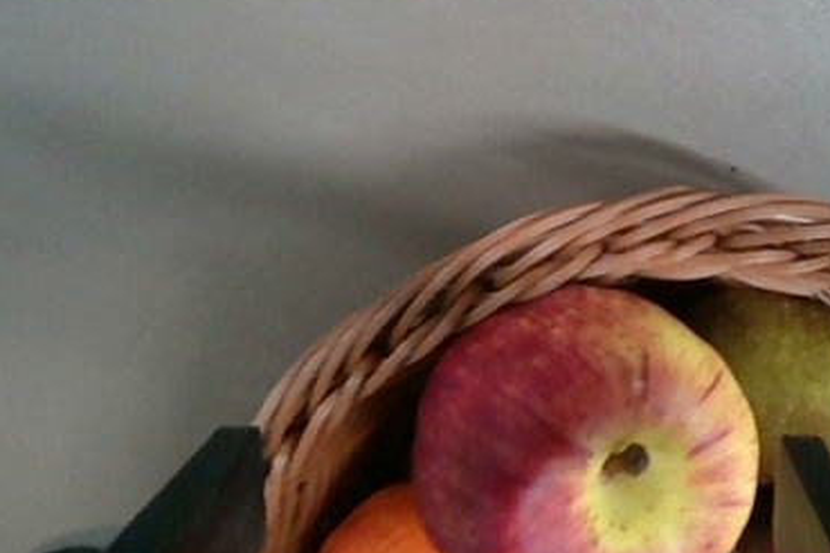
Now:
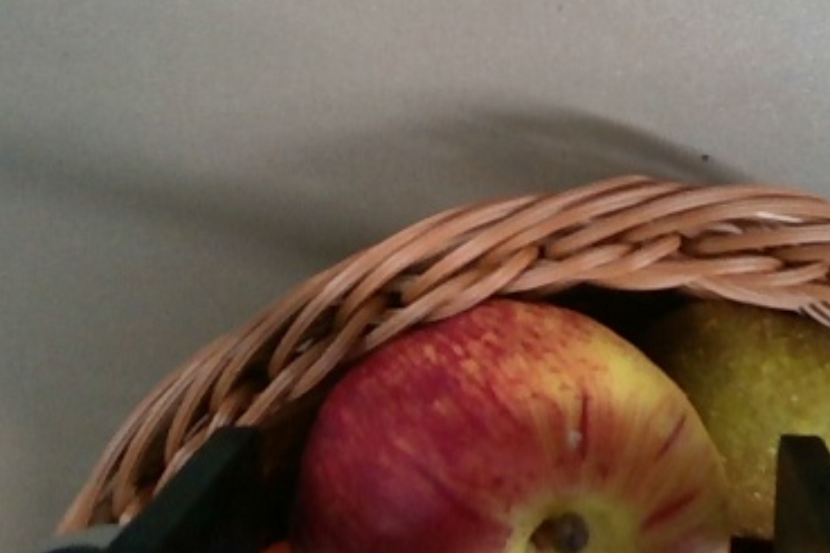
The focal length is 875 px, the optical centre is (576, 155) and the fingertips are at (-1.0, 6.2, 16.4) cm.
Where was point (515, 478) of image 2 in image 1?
[595, 414]
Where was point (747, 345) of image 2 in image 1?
[769, 323]
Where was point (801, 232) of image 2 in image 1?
[813, 230]
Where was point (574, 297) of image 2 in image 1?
[632, 284]
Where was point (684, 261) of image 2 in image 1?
[718, 254]
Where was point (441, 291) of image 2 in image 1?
[527, 278]
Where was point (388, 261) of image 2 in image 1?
[484, 256]
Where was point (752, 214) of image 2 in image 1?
[772, 216]
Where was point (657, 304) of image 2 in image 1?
[697, 291]
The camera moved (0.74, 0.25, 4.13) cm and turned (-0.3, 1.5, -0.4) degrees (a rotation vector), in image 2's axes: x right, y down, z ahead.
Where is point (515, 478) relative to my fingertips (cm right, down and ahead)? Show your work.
Match in image 1: (595, 414)
Lens distortion: small
With the camera's turn undone = (595, 414) rotated by (0.3, -1.5, 0.4) degrees = (570, 409)
Shift in y = 409 - 478 = -69 px
Pixels from centre = 409 - 155 = 254 px
Depth = (focal length · move down - pixels from centre · move ahead) / shift = (875 · 0.25 - 254 · 4.13) / (-69) = (218.75 - 1049.02) / (-69) = -830.27 / (-69) = 12.0 cm
Right of the camera = (x - centre x) · depth / focal length = (515 - 576) · 12.0 / 875 = -0.8 cm
Down from the camera = (y - centre y) · depth / focal length = (478 - 155) · 12.0 / 875 = 4.4 cm
Offset = (right, down, depth) - fingertips = (-0.8, 4.4, 12.0) - (-1.0, 6.2, 16.4) = (0.2, -1.8, -4.4) cm
If I closed now, would that point be between the fingertips? no
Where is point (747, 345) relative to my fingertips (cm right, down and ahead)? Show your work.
Match in image 1: (769, 323)
Lens distortion: small
With the camera's turn undone = (769, 323) rotated by (0.3, -1.5, 0.4) degrees = (744, 319)
Shift in y = 319 - 345 = -26 px
Pixels from centre = 319 - 155 = 164 px
Depth = (focal length · move down - pixels from centre · move ahead) / shift = (875 · 0.25 - 164 · 4.13) / (-26) = (218.75 - 677.32) / (-26) = -458.57 / (-26) = 17.6 cm
Right of the camera = (x - centre x) · depth / focal length = (747 - 576) · 17.6 / 875 = 3.4 cm
Down from the camera = (y - centre y) · depth / focal length = (345 - 155) · 17.6 / 875 = 3.8 cm
Offset = (right, down, depth) - fingertips = (3.4, 3.8, 17.6) - (-1.0, 6.2, 16.4) = (4.4, -2.4, 1.2) cm
If I closed now, would that point be between the fingertips? no
